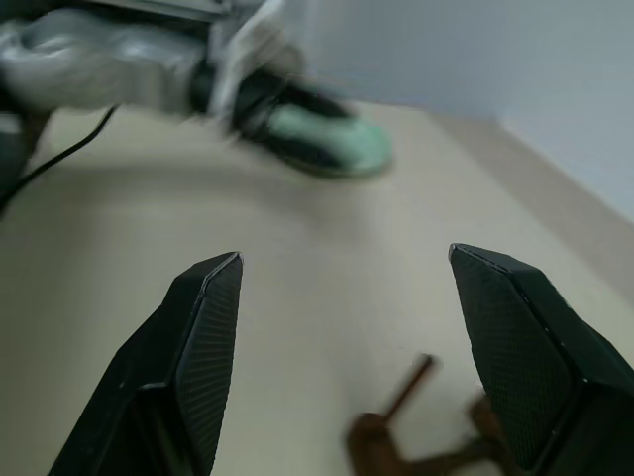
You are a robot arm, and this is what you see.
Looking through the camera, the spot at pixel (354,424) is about 9.7 inches away.
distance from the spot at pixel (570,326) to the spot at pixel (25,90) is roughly 13.1 inches
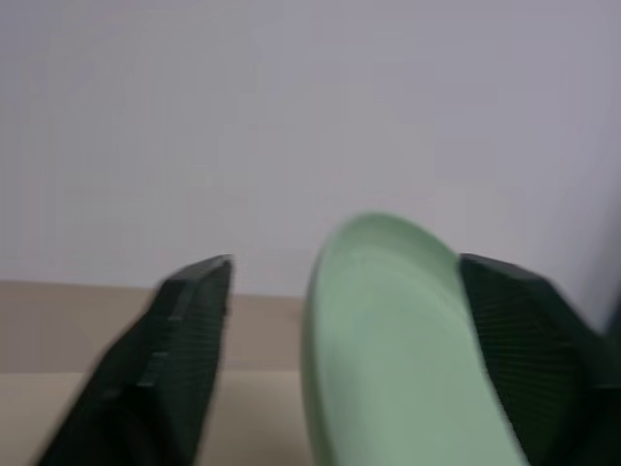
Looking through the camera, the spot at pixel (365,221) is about 8.3 inches away.
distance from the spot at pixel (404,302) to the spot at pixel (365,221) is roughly 2.0 inches
